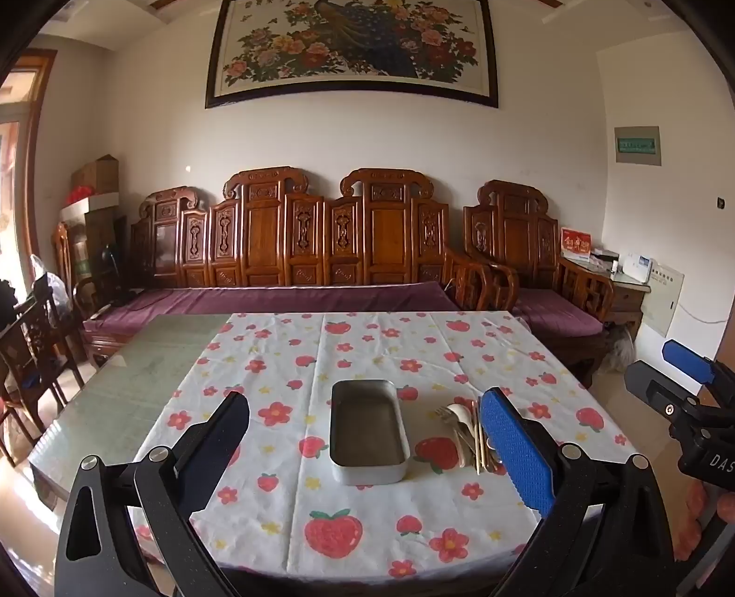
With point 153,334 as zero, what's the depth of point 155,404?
-0.29 meters
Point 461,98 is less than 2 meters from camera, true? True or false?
true
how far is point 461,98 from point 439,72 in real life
0.21 meters
